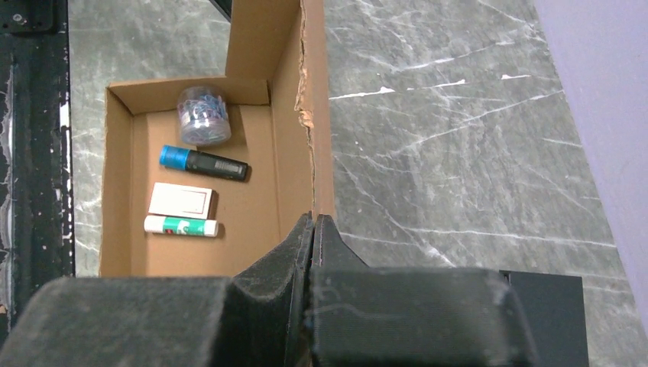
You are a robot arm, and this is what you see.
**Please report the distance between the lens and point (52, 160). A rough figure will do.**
405 millimetres

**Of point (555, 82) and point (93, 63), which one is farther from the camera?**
point (555, 82)

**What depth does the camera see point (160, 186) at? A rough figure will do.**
401 millimetres

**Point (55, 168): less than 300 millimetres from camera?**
no

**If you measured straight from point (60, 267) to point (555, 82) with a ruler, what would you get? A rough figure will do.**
726 millimetres

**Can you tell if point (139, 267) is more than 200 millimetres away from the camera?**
yes

